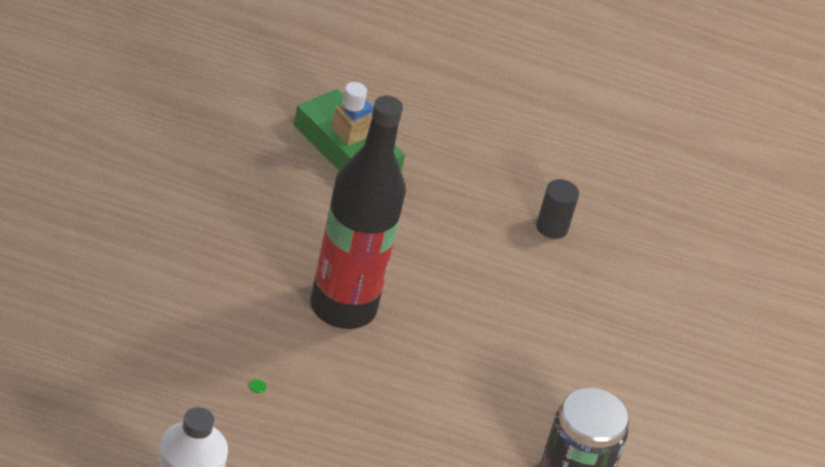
1. I'm wondering how far the cube at [350, 126] is from the cylinder at [557, 208].
1) 0.26 m 2) 0.42 m
1
2. Which of the spot at [180, 430] and the cube at [350, 126] is at the greater distance from the camera?
1) the spot at [180, 430] 2) the cube at [350, 126]
2
3. distance the bottle at [361, 226] and the spot at [180, 430]
1) 0.63 m 2) 0.33 m 3) 1.23 m
2
4. How far into the scene is the bottle at [361, 226], counting from the camera?
1) 0.69 m 2) 1.10 m 3) 2.78 m 4) 1.75 m
3
5. Tell me the distance from the viewpoint to the spot at [705, 342].
1) 4.46 m 2) 1.99 m 3) 2.98 m 4) 1.33 m
3
6. Quick one: depth of the cylinder at [557, 208]?
1) 3.02 m 2) 5.09 m
1
7. How far is the spot at [542, 222] away from the spot at [348, 255]?
1) 0.16 m 2) 0.32 m
2
